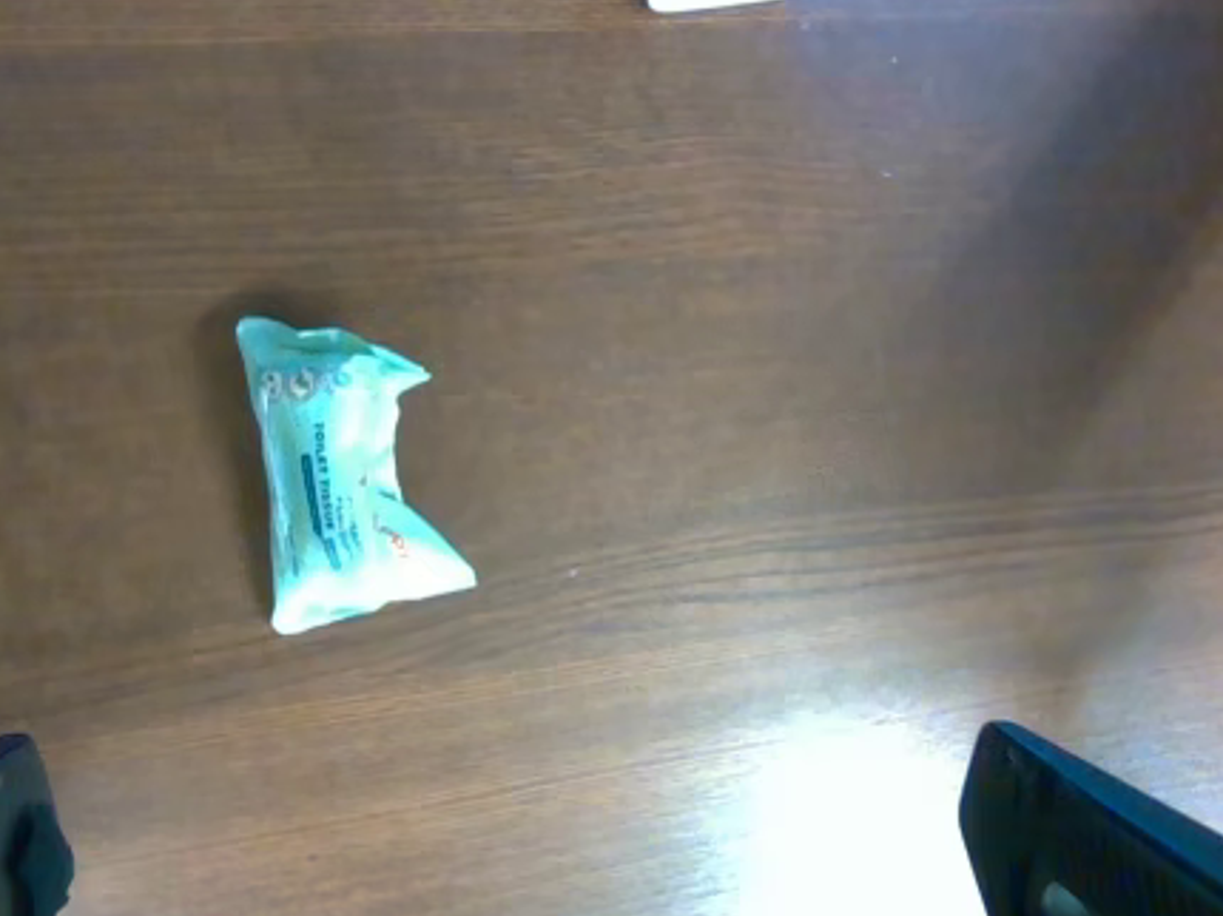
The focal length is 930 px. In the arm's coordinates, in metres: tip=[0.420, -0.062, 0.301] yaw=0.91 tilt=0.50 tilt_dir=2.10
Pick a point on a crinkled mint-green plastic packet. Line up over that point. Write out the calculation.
Crinkled mint-green plastic packet: pixel (362, 556)
Going straight down, the gripper lands at: (374, 543)
Error right in the picture ≈ -0.005 m
Error up in the picture ≈ -0.005 m
Picture right, in the arm's axes = (cos(yaw), sin(yaw)) = (cos(0.91), sin(0.91)) = (0.614, 0.790)
Picture up, in the arm's axes = (-sin(yaw), cos(yaw)) = (-0.790, 0.614)
Move = error right * picture right + error up * picture up = -0.005 * (0.614, 0.790) + (-0.005) * (-0.790, 0.614) = (0.001, -0.007) m
Goal = tip + move = (0.420, -0.062) + (0.001, -0.007) = (0.421, -0.069) m
Distance to move = sqrt(0.001^2 + (-0.007)^2) = 0.007 m
Lined up before moving (within 0.02 m)? 0.007 < 0.02, so yes
